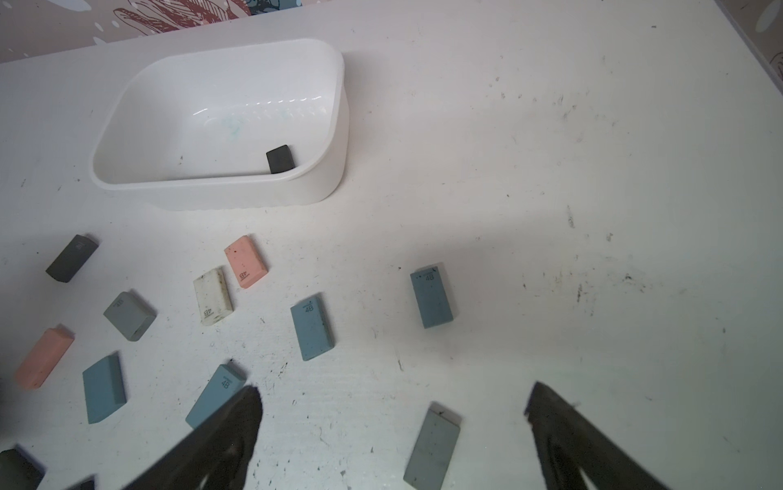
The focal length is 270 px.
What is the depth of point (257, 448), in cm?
21.5
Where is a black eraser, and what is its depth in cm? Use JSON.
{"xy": [80, 249], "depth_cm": 29.6}
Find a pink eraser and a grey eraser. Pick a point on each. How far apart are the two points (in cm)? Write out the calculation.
Pink eraser: pixel (246, 262), depth ≈ 26.3 cm
Grey eraser: pixel (433, 450), depth ≈ 19.9 cm
Difference in the image plane ≈ 21.0 cm
Depth difference = 26.3 − 19.9 = 6.4 cm
Distance = √(difference in the image plane² + depth difference²) = √(21.0² + 6.4²) = 22.0 cm
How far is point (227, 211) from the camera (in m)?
0.299
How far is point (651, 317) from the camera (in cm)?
21.2
